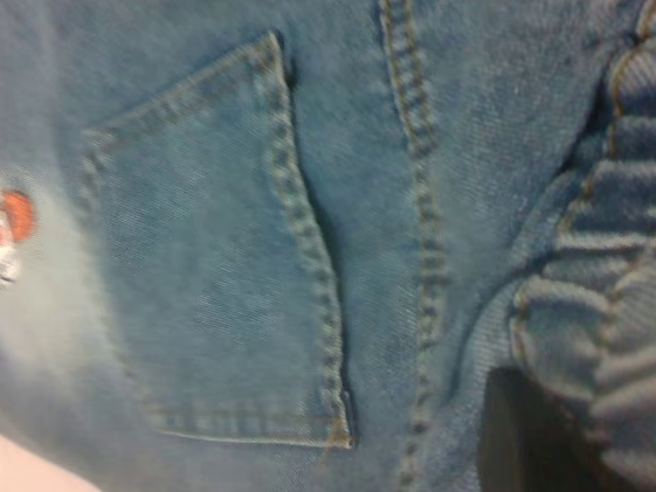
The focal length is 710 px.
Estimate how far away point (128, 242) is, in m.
0.279
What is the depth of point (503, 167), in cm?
16.5
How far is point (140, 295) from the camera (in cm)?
28.1
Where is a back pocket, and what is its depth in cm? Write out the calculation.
Position in the image: (218, 269)
Endpoints: (169, 88), (255, 443)
Span in pixels = sqrt((255 - 169)^2 + (443 - 88)^2) = 365 px
Actual span ≈ 12.7 cm
Depth = focal length * actual span / span in pixels = 710 * 12.7 / 365 = 24.7 cm
